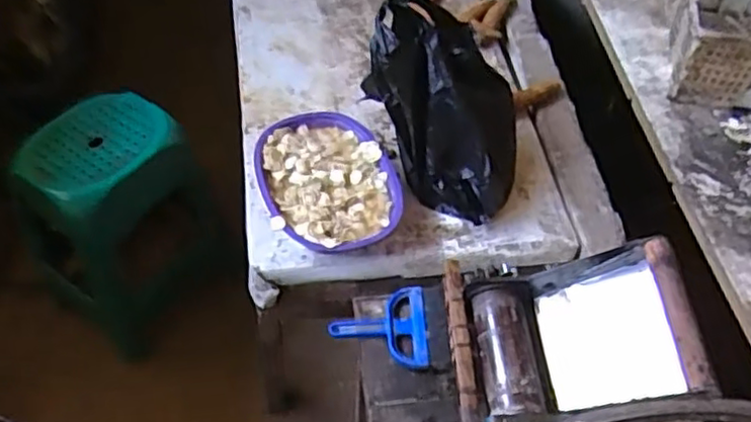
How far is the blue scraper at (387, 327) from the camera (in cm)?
100.4
